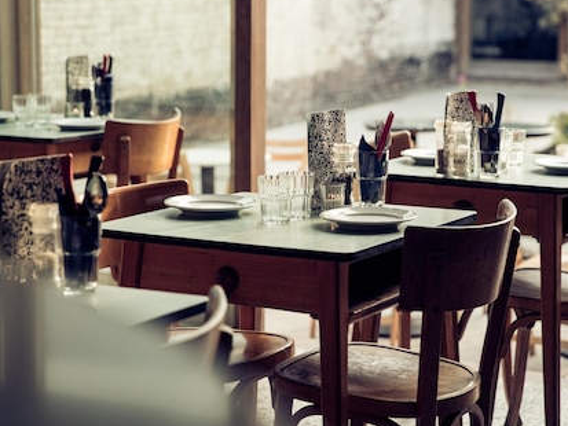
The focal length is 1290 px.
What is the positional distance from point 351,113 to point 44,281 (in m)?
12.6

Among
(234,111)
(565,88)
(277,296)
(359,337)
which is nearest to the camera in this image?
(277,296)

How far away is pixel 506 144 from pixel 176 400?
10.9 ft

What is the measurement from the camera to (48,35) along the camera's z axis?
606 centimetres

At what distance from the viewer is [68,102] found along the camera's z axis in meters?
5.57

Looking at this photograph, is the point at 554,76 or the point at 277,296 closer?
the point at 277,296

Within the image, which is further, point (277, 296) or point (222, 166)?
point (222, 166)

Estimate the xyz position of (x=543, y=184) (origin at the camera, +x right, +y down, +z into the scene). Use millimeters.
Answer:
(744, -80, 3679)

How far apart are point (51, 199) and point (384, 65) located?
522 inches

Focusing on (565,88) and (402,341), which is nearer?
(402,341)

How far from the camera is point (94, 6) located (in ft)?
19.4

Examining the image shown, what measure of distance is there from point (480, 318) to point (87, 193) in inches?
178

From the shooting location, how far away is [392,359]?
10.3 ft

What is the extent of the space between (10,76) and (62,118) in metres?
0.84

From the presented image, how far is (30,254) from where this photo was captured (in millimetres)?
2569

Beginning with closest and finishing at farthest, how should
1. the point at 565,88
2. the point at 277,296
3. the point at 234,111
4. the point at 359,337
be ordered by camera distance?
the point at 277,296
the point at 359,337
the point at 234,111
the point at 565,88

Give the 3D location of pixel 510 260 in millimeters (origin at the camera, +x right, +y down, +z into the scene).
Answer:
(524, 110, 2976)

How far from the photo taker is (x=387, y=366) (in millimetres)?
3071

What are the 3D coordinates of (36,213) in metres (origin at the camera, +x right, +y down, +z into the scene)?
(-0.47, 0.00, 2.46)

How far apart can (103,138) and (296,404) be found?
1289 mm

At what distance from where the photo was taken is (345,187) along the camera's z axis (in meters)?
3.34

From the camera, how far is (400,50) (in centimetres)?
1609

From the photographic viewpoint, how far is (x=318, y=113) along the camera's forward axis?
11.0ft
